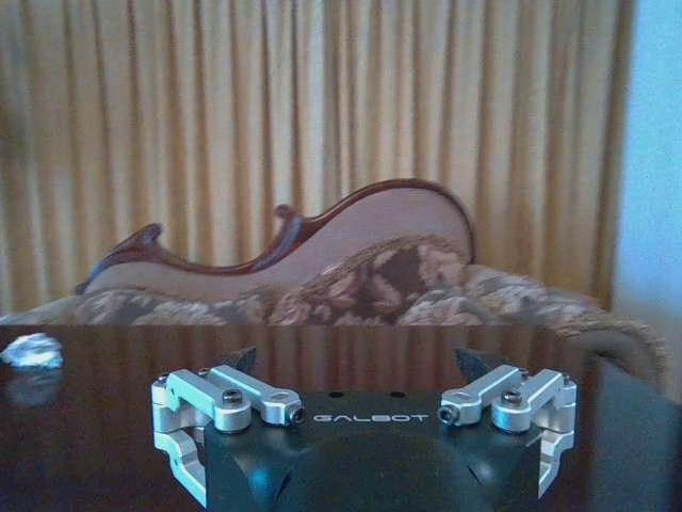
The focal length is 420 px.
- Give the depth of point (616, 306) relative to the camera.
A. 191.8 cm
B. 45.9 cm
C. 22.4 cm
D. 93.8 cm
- A. 191.8 cm
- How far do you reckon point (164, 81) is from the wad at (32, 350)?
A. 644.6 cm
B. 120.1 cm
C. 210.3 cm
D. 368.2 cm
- C. 210.3 cm
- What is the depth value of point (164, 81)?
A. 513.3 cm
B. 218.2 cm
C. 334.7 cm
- B. 218.2 cm
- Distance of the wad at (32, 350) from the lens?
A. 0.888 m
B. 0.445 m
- B. 0.445 m
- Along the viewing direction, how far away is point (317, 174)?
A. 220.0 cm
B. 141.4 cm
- A. 220.0 cm
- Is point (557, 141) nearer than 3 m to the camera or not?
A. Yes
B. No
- A. Yes
